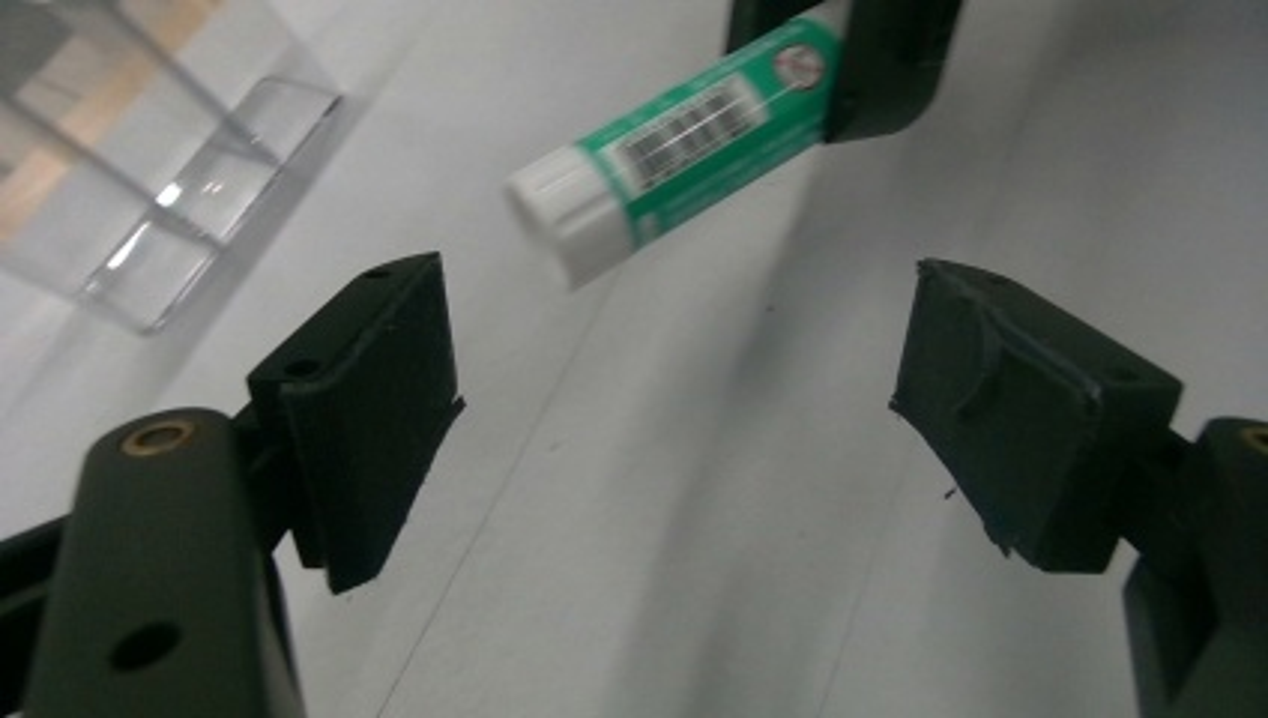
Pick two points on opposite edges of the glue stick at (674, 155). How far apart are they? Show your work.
Physical span ≈ 6.9 cm
Edge pixels: (533, 238), (835, 62)
Span in pixels = √((835 − 533)² + (238 − 62)²) = 350 px
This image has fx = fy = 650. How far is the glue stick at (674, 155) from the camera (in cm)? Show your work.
Depth = focal length × physical span / span in pixels = 650 × 6.9 / 350 = 12.8 cm
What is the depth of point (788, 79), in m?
0.125
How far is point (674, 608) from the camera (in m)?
0.151
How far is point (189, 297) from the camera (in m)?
0.247
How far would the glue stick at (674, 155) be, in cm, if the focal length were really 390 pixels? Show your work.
Depth = focal length × physical span / span in pixels = 390 × 6.9 / 350 = 7.7 cm
